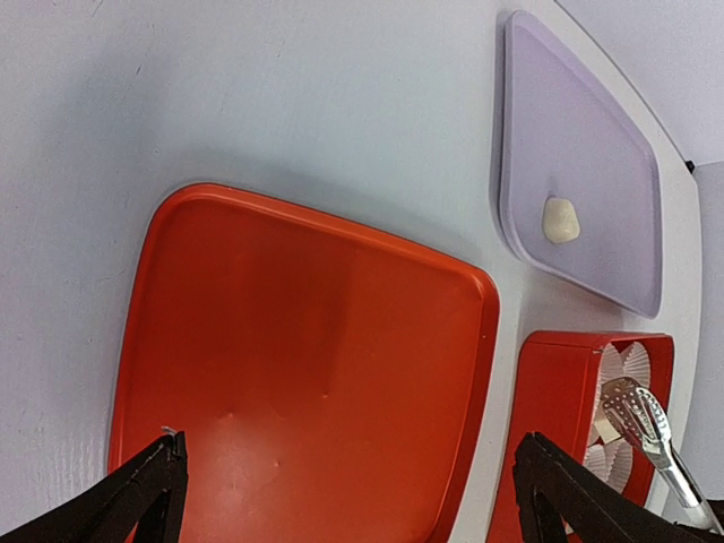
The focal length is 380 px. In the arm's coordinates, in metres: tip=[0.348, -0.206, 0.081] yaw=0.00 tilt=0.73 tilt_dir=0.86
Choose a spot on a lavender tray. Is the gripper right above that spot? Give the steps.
Lavender tray: at (611, 136)
Spot straight below the gripper: (265, 399)
Error right in the image: about 0.345 m
Error up in the image: about 0.207 m
Image right, in the arm's axes = (cos(yaw), sin(yaw)) = (cos(0.00), sin(0.00)) = (1.000, 0.000)
Image up, in the arm's axes = (-sin(yaw), cos(yaw)) = (0.000, 1.000)
Move = error right * image right + error up * image up = 0.345 * (1.000, 0.000) + 0.207 * (0.000, 1.000) = (0.345, 0.207) m
New position = tip + move = (0.348, -0.206) + (0.345, 0.207) = (0.693, 0.001) m
Distance to move = sqrt(0.345^2 + 0.207^2) = 0.402 m
Lined up (within 0.02 m)? 0.402 >= 0.02, so no
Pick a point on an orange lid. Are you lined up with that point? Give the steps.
Orange lid: at (306, 339)
Spot straight below the gripper: (265, 399)
Error right in the image: about 0.019 m
Error up in the image: about 0.026 m
Image right, in the arm's axes = (cos(yaw), sin(yaw)) = (cos(0.00), sin(0.00)) = (1.000, 0.000)
Image up, in the arm's axes = (-sin(yaw), cos(yaw)) = (0.000, 1.000)
Move = error right * image right + error up * image up = 0.019 * (1.000, 0.000) + 0.026 * (0.000, 1.000) = (0.019, 0.026) m
New position = tip + move = (0.348, -0.206) + (0.019, 0.026) = (0.367, -0.180) m
Distance to move = sqrt(0.019^2 + 0.026^2) = 0.032 m
Lined up (within 0.02 m)? 0.032 >= 0.02, so no
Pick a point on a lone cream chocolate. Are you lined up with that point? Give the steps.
Lone cream chocolate: at (560, 220)
Spot straight below the gripper: (265, 399)
Error right in the image: about 0.199 m
Error up in the image: about 0.097 m
Image right, in the arm's axes = (cos(yaw), sin(yaw)) = (cos(0.00), sin(0.00)) = (1.000, 0.000)
Image up, in the arm's axes = (-sin(yaw), cos(yaw)) = (0.000, 1.000)
Move = error right * image right + error up * image up = 0.199 * (1.000, 0.000) + 0.097 * (0.000, 1.000) = (0.199, 0.097) m
New position = tip + move = (0.348, -0.206) + (0.199, 0.097) = (0.547, -0.109) m
Distance to move = sqrt(0.199^2 + 0.097^2) = 0.221 m
Lined up (within 0.02 m)? 0.221 >= 0.02, so no
